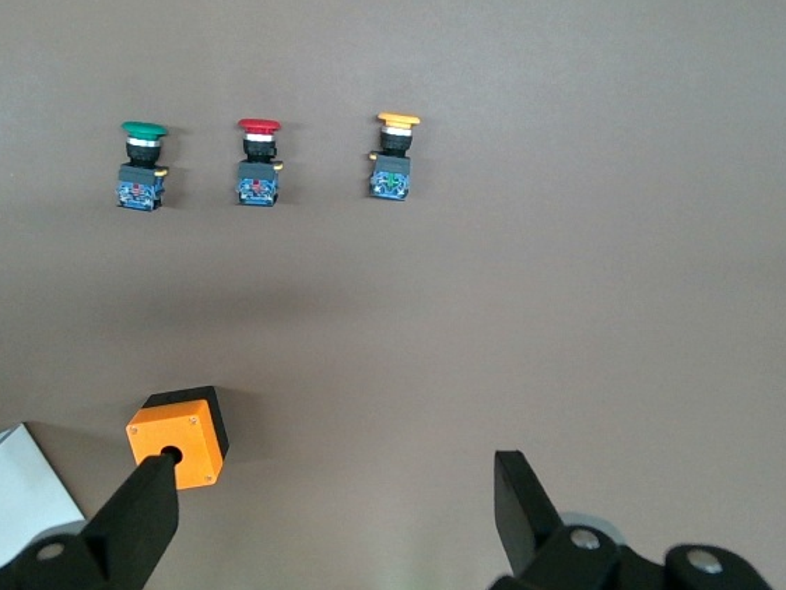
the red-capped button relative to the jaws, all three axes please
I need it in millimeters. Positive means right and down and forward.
(-87, -145, +339)
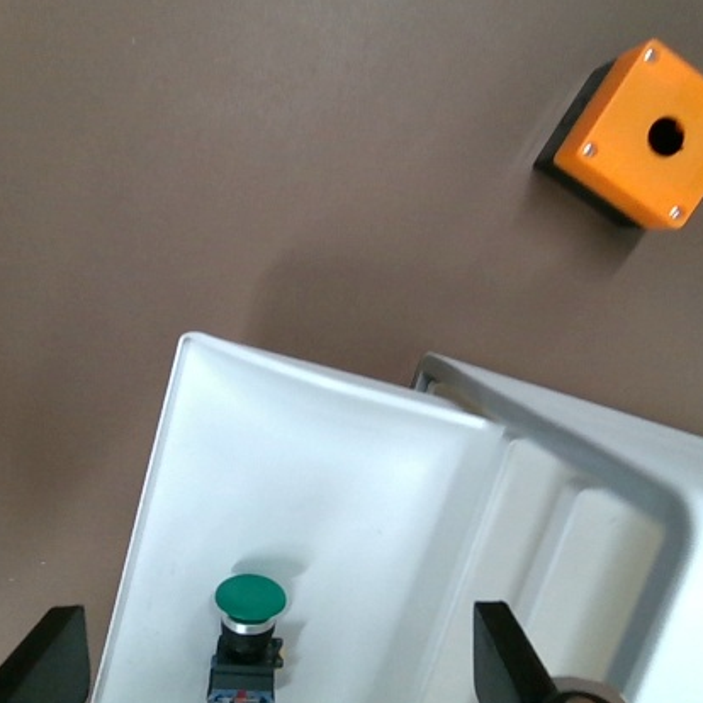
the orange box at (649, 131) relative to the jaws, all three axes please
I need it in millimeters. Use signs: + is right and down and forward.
(+193, -171, +216)
